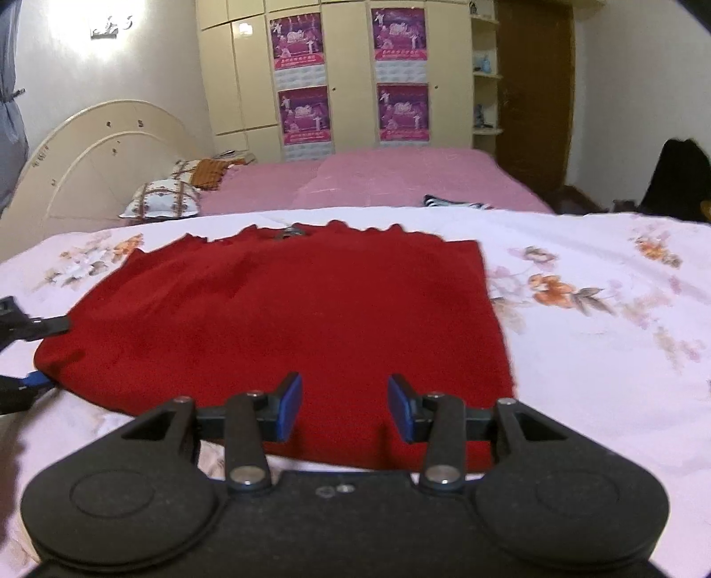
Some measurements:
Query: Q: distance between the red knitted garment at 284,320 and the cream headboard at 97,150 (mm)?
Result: 1678 mm.
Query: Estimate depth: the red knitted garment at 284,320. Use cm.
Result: 23.8 cm.
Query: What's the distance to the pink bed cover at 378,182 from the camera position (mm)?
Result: 1246 mm.
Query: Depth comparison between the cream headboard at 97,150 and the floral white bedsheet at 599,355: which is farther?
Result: The cream headboard.
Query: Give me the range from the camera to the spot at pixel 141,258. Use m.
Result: 0.349 m.
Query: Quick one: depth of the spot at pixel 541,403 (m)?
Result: 0.179 m.
